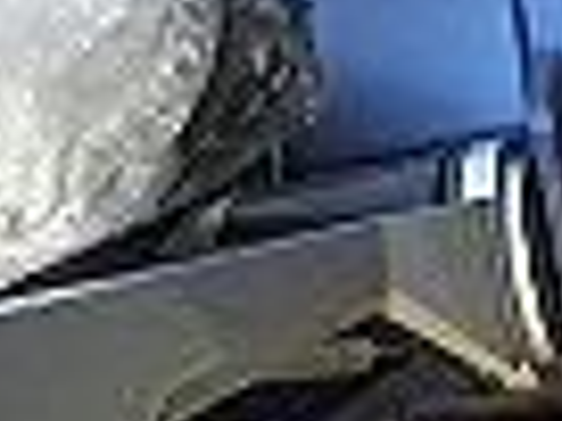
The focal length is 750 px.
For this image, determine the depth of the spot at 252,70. 0.315 m
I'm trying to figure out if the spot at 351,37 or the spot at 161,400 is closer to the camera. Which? The spot at 161,400
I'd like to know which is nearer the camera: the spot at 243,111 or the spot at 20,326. The spot at 20,326
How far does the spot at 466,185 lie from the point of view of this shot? 0.337 m
